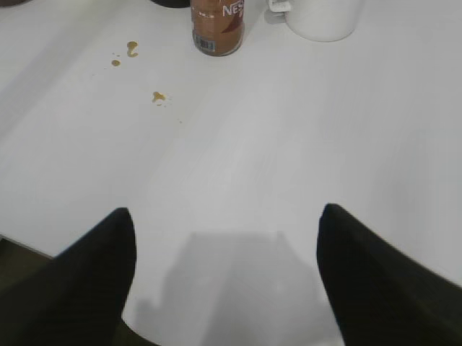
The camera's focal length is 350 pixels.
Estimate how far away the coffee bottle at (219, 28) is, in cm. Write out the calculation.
True span: about 5.3 cm
Edges: (193, 28), (243, 28)
Span in the image = 243 - 193 = 50 px
Depth = focal length * true span / span in the image = 350 * 5.3 / 50 = 37.1 cm
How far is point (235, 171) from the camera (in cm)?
30.7
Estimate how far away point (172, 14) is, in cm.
42.4
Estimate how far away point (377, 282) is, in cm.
7.9
